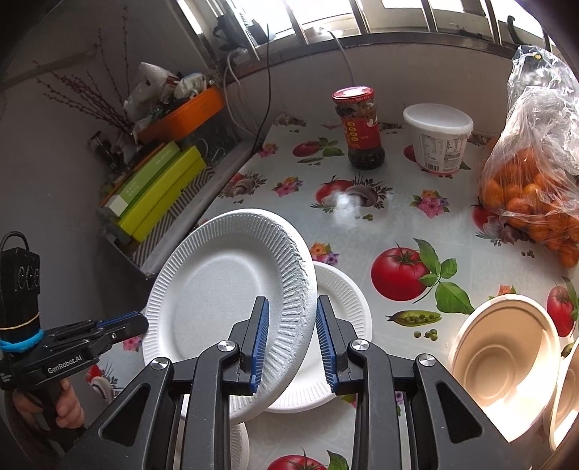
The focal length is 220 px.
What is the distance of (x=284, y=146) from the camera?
0.507 meters

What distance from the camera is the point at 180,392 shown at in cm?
6.5

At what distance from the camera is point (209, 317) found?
15.6cm

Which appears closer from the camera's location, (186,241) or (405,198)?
(186,241)

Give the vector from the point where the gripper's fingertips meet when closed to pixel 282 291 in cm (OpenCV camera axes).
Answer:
(-0.5, -0.9, 0.5)

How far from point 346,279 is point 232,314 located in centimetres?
11.5

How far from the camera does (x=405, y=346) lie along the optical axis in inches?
7.11

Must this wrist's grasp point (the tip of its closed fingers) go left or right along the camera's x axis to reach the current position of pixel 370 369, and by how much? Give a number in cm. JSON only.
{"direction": "right", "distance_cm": 2.7}

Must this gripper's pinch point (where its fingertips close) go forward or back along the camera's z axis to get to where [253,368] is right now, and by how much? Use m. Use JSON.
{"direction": "back", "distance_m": 0.056}

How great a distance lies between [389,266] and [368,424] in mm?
219

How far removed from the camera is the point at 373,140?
0.309 metres

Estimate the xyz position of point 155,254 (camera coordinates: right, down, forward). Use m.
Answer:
(-0.311, 0.021, 0.451)

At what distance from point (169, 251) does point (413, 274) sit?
473mm

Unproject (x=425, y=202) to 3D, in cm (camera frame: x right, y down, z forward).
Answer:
(19.3, -6.2, 27.0)

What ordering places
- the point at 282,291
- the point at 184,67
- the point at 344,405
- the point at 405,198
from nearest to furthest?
the point at 282,291 < the point at 344,405 < the point at 405,198 < the point at 184,67

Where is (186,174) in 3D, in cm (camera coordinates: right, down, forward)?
(-26.3, -18.4, 50.8)

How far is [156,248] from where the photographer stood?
0.465 m

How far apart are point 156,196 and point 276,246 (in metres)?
0.443

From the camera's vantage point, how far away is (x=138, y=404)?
47mm

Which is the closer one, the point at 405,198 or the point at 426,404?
the point at 426,404

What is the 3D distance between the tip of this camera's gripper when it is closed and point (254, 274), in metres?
0.040

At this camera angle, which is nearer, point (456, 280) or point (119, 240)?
point (456, 280)

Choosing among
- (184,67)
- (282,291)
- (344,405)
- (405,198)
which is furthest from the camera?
(184,67)

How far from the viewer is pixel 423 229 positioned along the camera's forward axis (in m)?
0.248

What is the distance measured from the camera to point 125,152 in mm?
661

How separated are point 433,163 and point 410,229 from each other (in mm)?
132

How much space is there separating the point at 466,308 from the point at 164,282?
31.0cm
